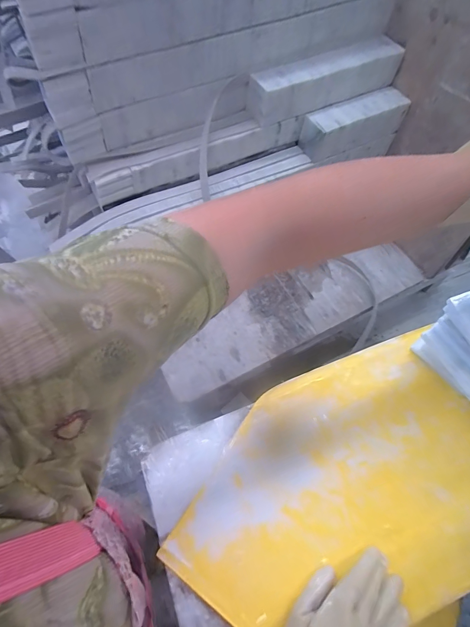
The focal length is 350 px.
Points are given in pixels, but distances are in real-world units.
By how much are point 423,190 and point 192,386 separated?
0.946 meters

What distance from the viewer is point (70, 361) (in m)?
0.155

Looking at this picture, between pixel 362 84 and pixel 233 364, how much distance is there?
38.41 inches

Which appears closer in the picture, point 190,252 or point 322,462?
point 190,252

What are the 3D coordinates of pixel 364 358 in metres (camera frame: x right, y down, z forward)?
(0.212, 0.075, 0.546)

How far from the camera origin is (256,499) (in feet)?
1.513

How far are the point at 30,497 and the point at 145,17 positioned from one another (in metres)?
0.996

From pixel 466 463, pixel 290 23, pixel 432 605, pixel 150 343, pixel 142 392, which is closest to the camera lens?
pixel 150 343

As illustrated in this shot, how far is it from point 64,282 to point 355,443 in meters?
0.458

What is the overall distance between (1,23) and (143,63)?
30.0cm

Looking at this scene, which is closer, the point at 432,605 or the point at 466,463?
the point at 432,605

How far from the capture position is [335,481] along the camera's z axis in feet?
1.524

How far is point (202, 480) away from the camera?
0.483 metres

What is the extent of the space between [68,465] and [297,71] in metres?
1.167

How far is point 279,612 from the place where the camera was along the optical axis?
40.1cm

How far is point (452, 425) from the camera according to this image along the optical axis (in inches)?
18.85

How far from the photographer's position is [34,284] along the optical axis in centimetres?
15.3

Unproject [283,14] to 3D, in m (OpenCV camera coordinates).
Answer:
(0.134, -0.799, 0.918)

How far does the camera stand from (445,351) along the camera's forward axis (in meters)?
0.465

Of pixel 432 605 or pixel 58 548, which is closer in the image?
pixel 58 548

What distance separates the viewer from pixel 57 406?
161 millimetres

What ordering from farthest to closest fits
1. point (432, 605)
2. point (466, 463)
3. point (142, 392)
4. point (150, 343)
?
point (142, 392)
point (466, 463)
point (432, 605)
point (150, 343)

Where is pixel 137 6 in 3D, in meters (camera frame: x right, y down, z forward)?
(-0.213, -0.682, 0.784)
